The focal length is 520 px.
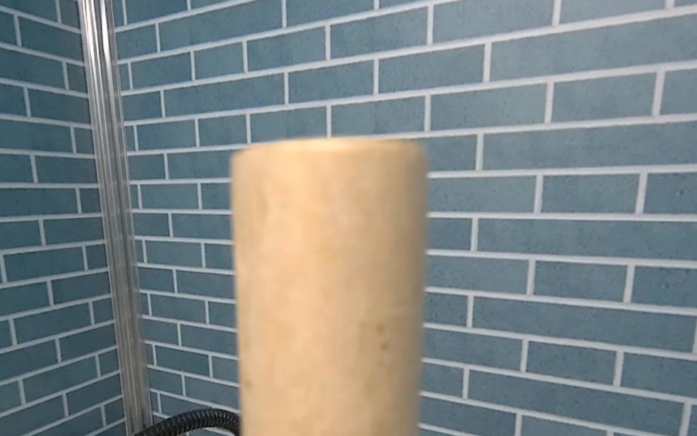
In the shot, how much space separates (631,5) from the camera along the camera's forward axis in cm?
53.4

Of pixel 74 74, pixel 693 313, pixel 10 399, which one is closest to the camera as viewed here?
pixel 693 313

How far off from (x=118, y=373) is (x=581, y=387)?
2.321ft

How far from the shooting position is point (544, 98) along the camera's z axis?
567 mm

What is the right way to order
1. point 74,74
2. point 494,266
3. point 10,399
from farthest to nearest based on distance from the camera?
point 74,74, point 10,399, point 494,266

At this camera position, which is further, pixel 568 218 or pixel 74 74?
pixel 74 74

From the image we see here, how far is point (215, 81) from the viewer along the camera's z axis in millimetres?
751

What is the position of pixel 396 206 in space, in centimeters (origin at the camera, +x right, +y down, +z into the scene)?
(0.5, -0.1, 5.6)

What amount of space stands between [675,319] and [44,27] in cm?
85.6

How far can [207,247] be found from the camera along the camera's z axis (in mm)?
779

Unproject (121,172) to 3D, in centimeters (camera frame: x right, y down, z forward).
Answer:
(-36.4, -6.3, 83.8)

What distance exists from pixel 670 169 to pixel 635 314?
131 millimetres

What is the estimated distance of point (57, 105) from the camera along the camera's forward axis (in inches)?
30.54

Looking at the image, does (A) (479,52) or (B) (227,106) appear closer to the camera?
(A) (479,52)

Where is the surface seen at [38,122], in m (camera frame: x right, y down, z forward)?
(-0.439, -0.120, 0.746)

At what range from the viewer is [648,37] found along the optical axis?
0.53 meters

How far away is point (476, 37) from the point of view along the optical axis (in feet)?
1.95

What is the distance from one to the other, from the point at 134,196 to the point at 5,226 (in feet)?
0.64

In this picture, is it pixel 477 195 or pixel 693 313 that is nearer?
pixel 693 313

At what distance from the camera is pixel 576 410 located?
0.55m

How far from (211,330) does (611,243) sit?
0.55 metres

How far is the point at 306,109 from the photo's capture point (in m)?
0.69

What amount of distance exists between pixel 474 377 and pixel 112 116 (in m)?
0.65
